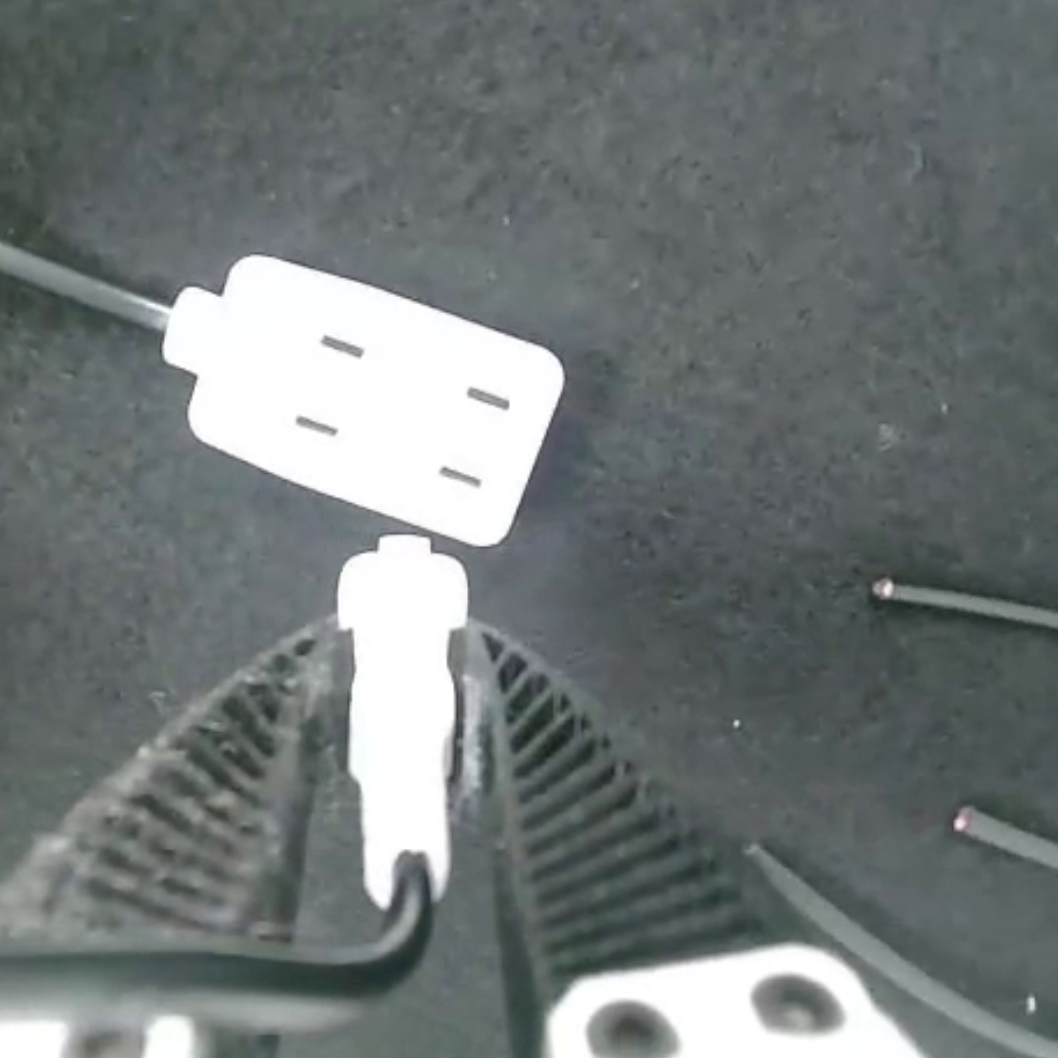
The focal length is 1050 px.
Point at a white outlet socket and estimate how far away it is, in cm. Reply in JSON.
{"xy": [373, 399], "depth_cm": 15.1}
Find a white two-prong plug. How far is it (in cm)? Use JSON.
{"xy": [403, 684], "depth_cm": 12.5}
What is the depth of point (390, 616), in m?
0.130
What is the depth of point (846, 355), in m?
0.161
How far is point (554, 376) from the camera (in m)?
0.151
